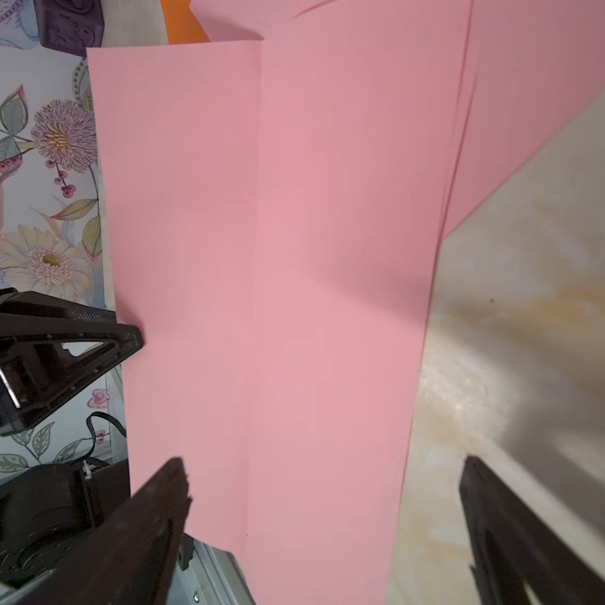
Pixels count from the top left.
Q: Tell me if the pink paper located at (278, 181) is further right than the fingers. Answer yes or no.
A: no
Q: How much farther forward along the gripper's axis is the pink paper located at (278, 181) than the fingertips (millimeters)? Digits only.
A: 103
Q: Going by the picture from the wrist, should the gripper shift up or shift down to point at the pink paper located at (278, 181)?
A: up
